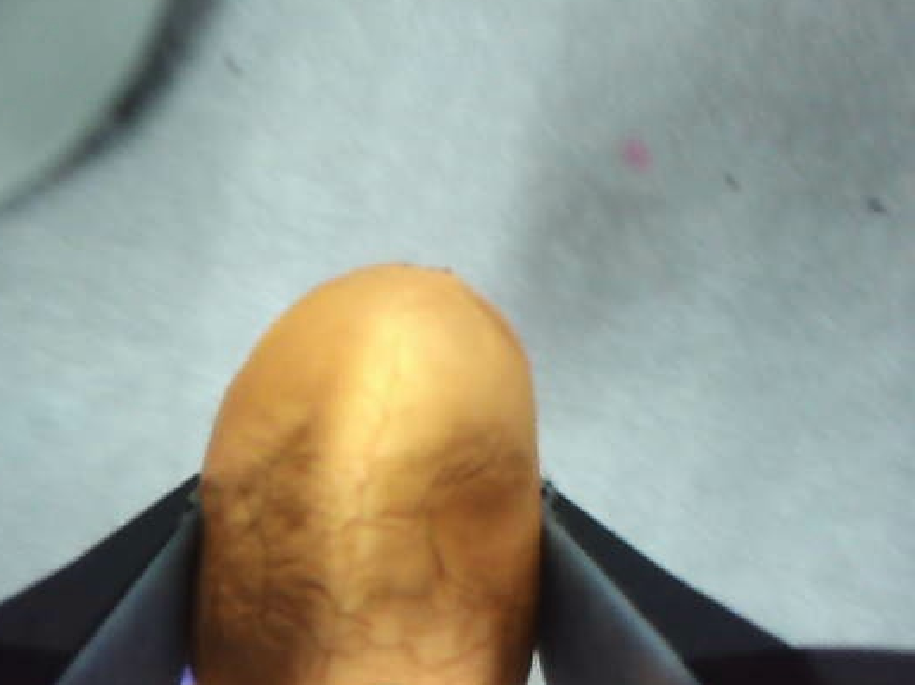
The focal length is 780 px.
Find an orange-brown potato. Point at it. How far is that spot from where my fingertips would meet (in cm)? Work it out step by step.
Where the fingertips would meet: at (375, 494), depth ≈ 13.4 cm
Orange-brown potato: at (372, 466), depth ≈ 9.1 cm
Forward = object depth - fingertip depth = 9.1 - 13.4 = -4.3 cm
Right of the fingertips ≈ 0.0 cm
Down from the fingertips ≈ -1.1 cm
Distance = √(forward² + right² + down²) = √((-4.3)² + 0.0² + (-1.1)²) = 4.4 cm
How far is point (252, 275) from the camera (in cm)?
31.3
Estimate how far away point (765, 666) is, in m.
0.07
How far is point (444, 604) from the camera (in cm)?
9.2
